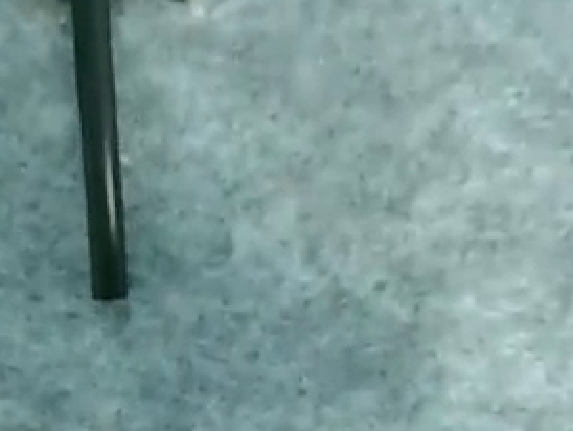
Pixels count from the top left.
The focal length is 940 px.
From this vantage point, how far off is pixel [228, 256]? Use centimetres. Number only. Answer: 14.2
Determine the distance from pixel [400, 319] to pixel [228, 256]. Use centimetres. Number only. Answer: 2.7
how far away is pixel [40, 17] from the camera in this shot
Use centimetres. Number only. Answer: 14.4
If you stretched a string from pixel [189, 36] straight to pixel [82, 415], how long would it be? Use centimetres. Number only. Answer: 5.9
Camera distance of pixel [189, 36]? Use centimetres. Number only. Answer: 14.3
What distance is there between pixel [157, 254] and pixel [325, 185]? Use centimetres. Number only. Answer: 2.7
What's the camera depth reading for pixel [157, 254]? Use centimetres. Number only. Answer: 14.2
